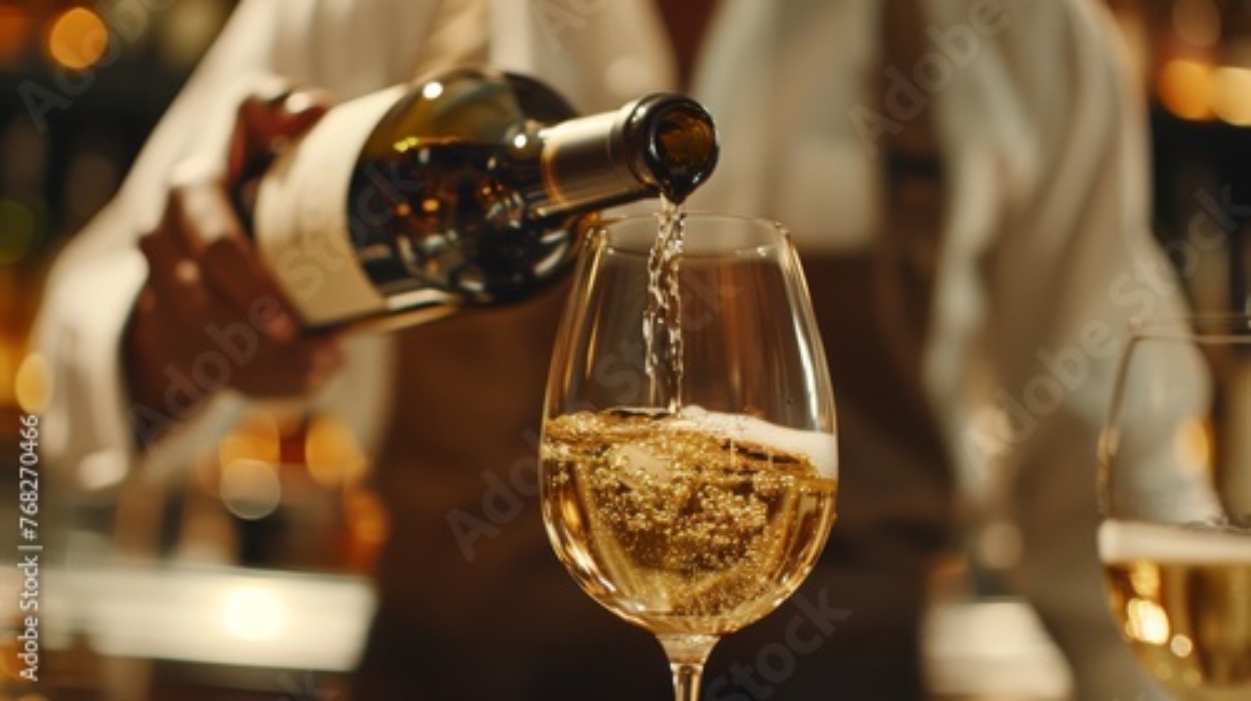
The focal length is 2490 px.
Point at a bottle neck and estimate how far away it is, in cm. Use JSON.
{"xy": [626, 156], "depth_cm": 75.2}
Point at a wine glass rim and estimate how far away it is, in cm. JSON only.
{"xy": [719, 246], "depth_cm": 75.5}
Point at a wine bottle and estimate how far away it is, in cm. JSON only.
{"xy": [459, 194], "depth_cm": 89.4}
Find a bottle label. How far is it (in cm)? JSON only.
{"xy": [321, 216], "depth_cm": 88.4}
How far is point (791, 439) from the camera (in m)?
0.741
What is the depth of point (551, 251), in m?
0.901
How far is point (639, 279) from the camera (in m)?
0.754
